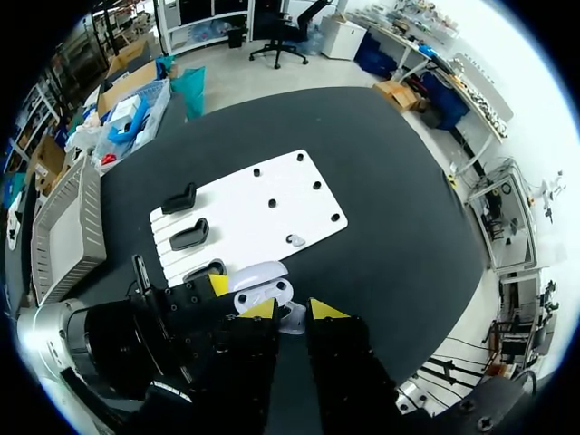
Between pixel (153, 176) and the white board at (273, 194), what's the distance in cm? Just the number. 23.9
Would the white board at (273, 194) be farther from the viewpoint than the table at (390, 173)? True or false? False
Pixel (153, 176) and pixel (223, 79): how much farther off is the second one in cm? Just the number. 112.0
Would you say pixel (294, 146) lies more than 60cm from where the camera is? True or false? False
